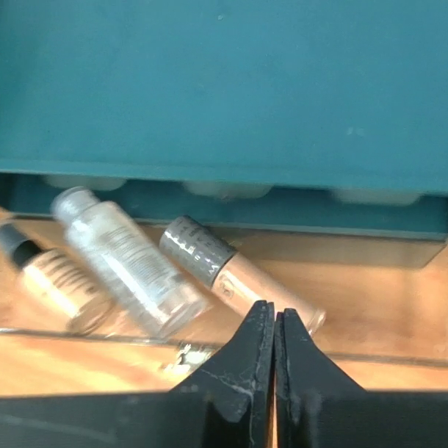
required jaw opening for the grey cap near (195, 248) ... 29 mm
